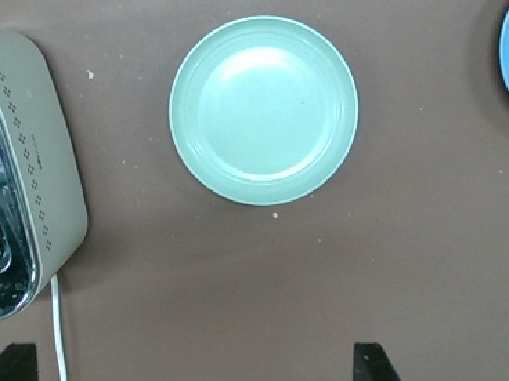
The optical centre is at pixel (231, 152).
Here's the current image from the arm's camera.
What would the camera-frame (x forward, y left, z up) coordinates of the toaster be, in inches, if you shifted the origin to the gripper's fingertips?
(12.0, 6.2, 2.1)

